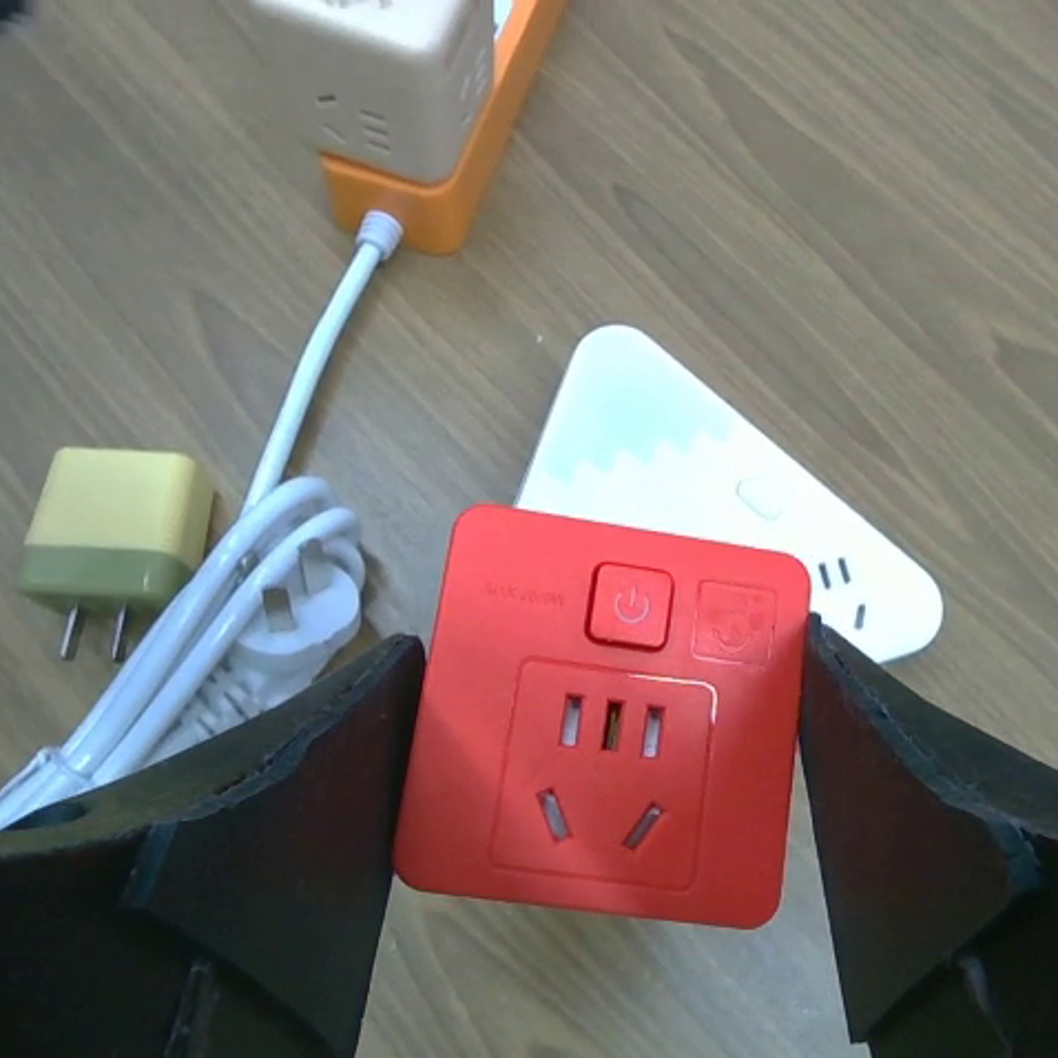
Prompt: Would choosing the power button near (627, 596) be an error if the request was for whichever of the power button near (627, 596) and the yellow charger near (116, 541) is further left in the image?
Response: Yes

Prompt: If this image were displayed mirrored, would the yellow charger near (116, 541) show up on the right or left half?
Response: Right

